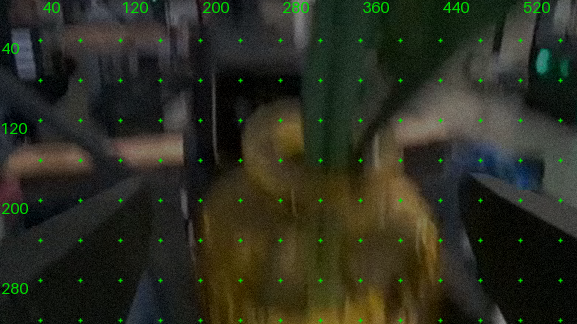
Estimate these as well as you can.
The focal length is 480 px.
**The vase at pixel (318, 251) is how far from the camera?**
roughly 109 mm

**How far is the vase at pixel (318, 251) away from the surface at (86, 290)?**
roughly 52 mm

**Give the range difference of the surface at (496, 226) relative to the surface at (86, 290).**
roughly 22 mm

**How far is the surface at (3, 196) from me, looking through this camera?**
roughly 564 mm

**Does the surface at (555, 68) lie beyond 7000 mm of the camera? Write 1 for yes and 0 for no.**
0

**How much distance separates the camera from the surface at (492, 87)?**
roughly 3842 mm

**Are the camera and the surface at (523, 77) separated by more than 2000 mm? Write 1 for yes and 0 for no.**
1

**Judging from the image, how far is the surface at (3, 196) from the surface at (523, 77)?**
roughly 3805 mm

